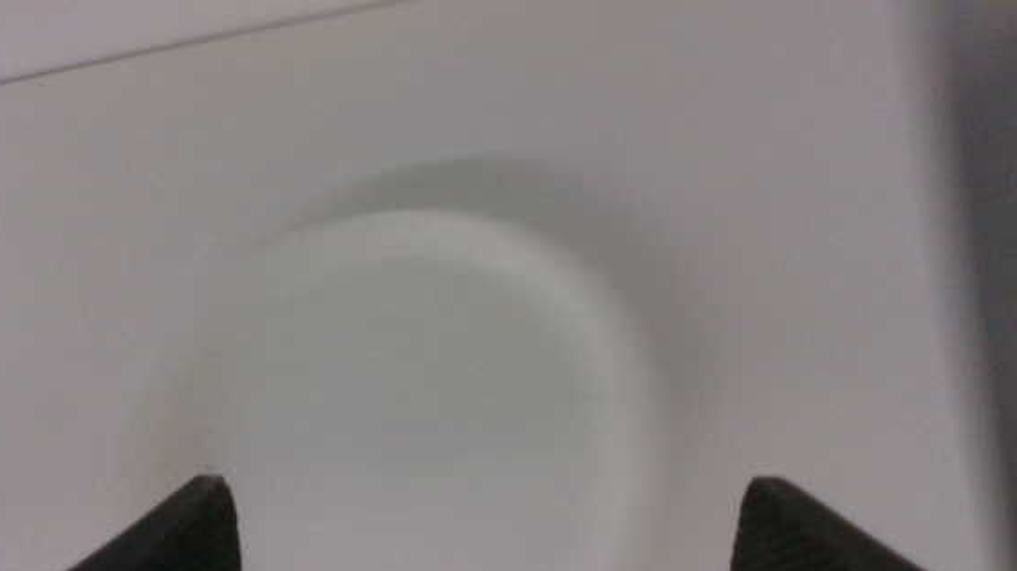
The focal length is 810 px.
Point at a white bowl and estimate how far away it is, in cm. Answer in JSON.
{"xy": [423, 416], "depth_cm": 30.6}
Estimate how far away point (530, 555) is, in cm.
29.5
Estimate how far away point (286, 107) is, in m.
0.33
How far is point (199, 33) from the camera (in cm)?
33.4
